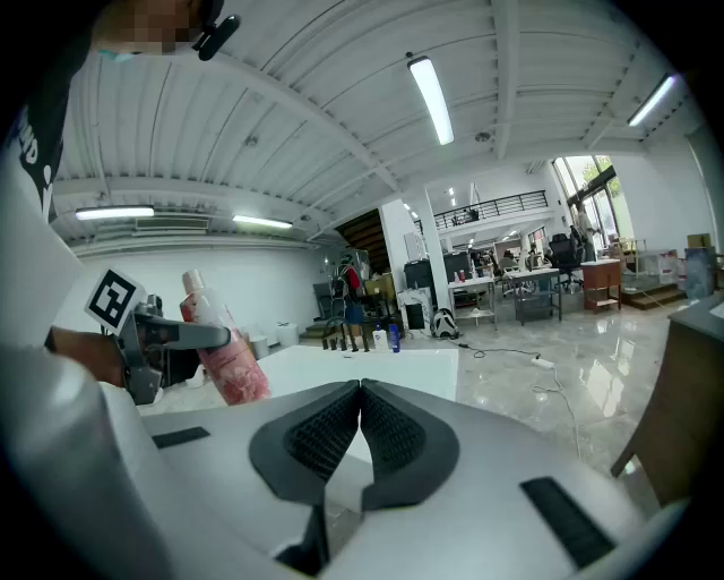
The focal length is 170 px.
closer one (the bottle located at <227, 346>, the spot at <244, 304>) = the bottle located at <227, 346>
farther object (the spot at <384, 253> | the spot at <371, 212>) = the spot at <384, 253>
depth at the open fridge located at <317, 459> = no open fridge in this image
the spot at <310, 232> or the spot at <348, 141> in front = the spot at <348, 141>
